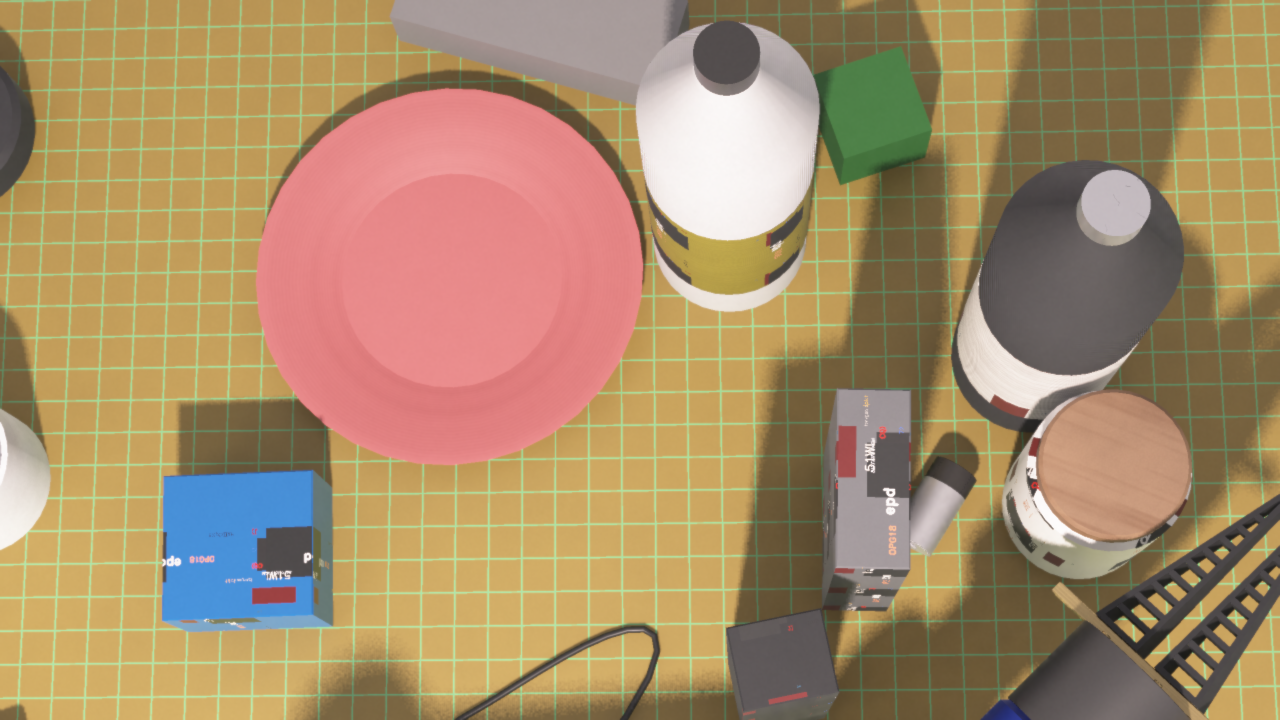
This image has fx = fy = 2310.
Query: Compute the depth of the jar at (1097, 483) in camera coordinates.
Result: 1.1 metres
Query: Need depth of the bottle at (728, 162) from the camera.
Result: 1.1 metres
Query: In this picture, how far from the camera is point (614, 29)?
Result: 1.3 metres
